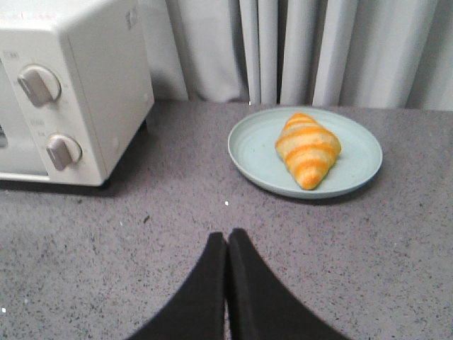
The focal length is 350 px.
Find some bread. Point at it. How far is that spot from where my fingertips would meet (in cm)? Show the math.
Where the fingertips would meet: at (231, 256), depth ≈ 11.7 cm
Bread: at (308, 149), depth ≈ 43.4 cm
Ahead = object depth - fingertip depth = 43.4 - 11.7 = 31.7 cm
Right of the fingertips ≈ 9.9 cm
Down from the fingertips ≈ -4.9 cm
Distance = √(ahead² + right² + down²) = √(31.7² + 9.9² + (-4.9)²) = 33.6 cm
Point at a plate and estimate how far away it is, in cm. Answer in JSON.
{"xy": [252, 138], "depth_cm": 51.9}
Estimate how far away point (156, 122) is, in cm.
57.1
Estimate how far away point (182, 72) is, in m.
0.632
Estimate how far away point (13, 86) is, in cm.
33.2
